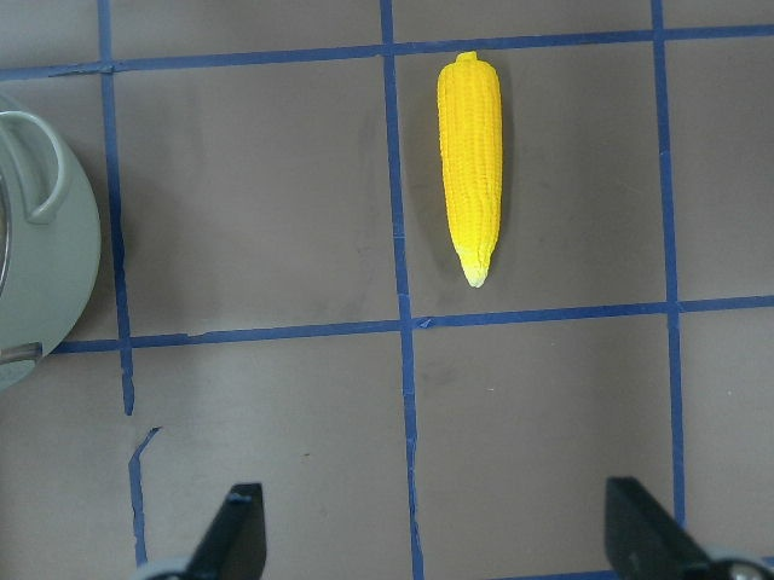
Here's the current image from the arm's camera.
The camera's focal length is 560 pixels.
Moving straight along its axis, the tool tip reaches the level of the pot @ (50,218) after 8.6 inches.
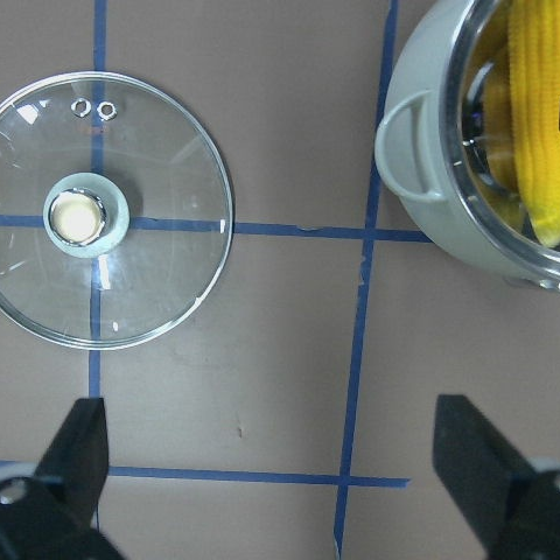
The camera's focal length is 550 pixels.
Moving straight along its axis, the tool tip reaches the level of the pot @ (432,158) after 8.2 inches.
